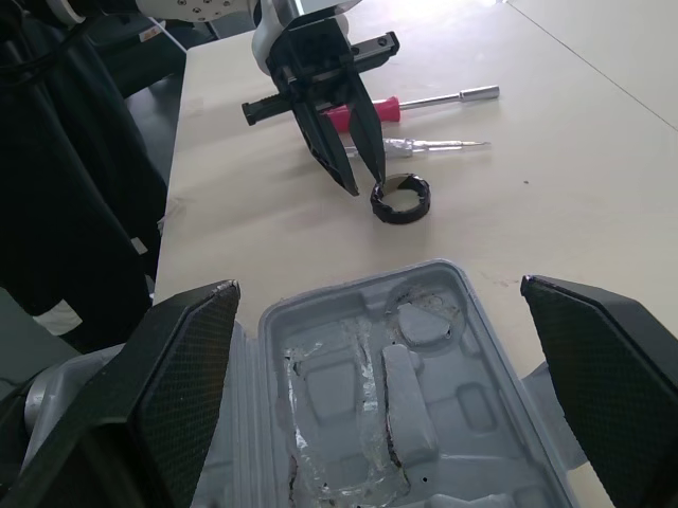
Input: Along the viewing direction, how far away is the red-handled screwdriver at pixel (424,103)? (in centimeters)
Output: 37.4cm
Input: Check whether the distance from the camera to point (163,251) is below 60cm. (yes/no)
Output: yes
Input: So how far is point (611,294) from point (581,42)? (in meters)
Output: 0.433m
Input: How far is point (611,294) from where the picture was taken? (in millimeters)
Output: 77mm
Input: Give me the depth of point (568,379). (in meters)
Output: 0.084m
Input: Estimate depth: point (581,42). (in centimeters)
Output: 40.4cm
